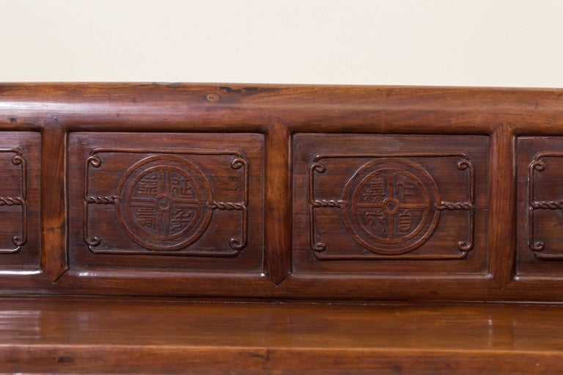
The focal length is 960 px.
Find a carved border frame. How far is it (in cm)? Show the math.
Location: (439, 208)
Endpoints: (308, 208), (473, 206)
Size in pixels = √((473 − 308)² + (208 − 206)²) = 165 px
Actual size ≈ 24.9 cm
Depth = focal length × actual size / size in pixels = 960 × 24.9 / 165 = 144.9 cm
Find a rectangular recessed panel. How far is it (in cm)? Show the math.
Location: (166, 200)
Endpoints: (71, 197), (262, 202)
Size in pixels = √((262 − 71)² + (202 − 197)²) = 191 px
Actual size ≈ 29.2 cm
Depth = focal length × actual size / size in pixels = 960 × 29.2 / 191 = 146.8 cm
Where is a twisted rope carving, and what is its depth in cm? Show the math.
Location: (453, 205)
Endpoints: (434, 206), (472, 205)
Size in pixels = √((472 − 434)² + (206 − 205)²) = 38 px
Actual size ≈ 5.8 cm
Depth = focal length × actual size / size in pixels = 960 × 5.8 / 38 = 146.5 cm
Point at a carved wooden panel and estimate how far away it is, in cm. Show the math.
Location: (390, 202)
Endpoints: (295, 200), (485, 205)
Size in pixels = √((485 − 295)² + (205 − 200)²) = 190 px
Actual size ≈ 29.0 cm
Depth = focal length × actual size / size in pixels = 960 × 29.0 / 190 = 146.5 cm
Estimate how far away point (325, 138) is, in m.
1.452
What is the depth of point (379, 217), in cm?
145.5
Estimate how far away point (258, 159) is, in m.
1.457
